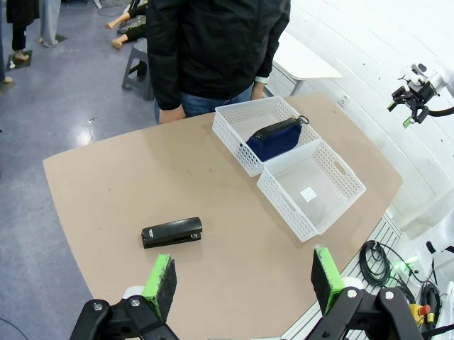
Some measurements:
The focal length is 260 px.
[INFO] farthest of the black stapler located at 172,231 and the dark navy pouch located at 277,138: The dark navy pouch.
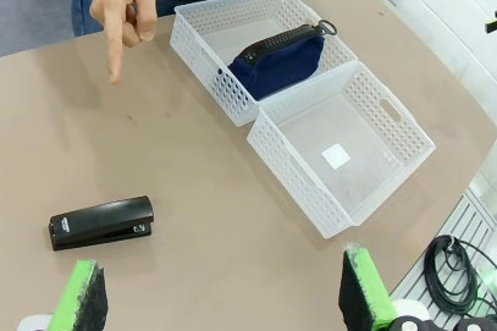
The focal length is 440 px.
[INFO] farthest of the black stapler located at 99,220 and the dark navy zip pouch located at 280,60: The dark navy zip pouch.
